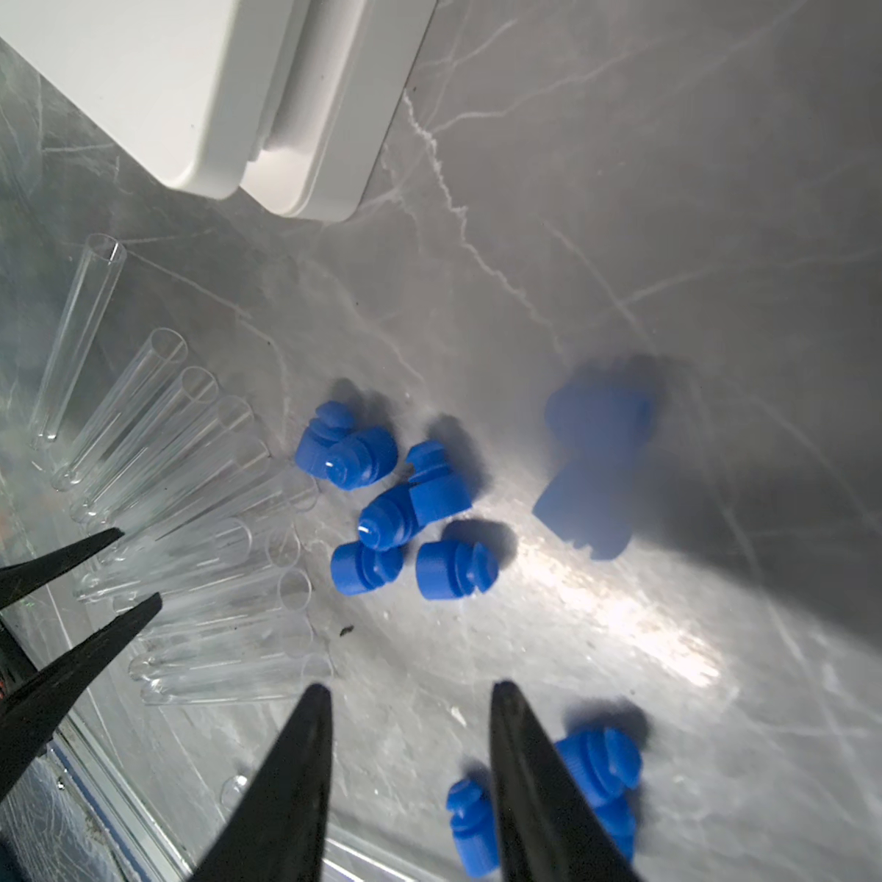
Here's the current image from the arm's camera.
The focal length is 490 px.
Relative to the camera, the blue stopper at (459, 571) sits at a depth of 133 mm.
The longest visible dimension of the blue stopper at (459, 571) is 23 mm.
